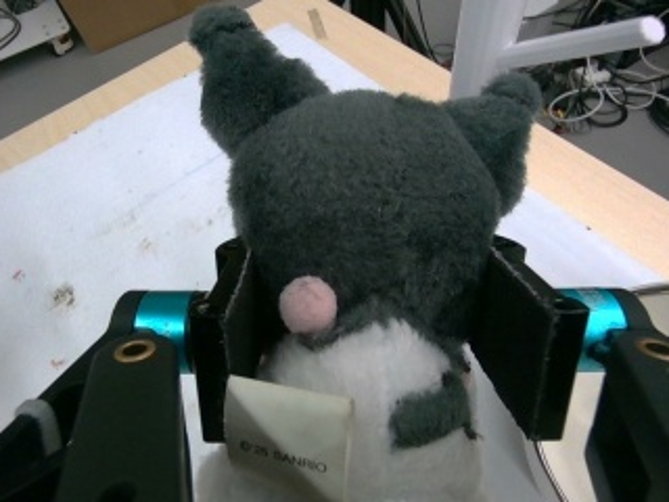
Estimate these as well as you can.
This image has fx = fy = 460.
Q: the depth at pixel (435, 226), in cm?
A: Pixel (435, 226) sits about 8.2 centimeters away.
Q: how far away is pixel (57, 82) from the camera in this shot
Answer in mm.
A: The depth is 1559 millimeters.
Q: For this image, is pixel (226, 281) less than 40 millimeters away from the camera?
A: no
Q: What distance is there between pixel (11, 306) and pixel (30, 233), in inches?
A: 2.8 inches
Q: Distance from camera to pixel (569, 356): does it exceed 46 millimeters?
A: yes
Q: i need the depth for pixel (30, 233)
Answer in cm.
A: 38.1 centimeters, roughly.
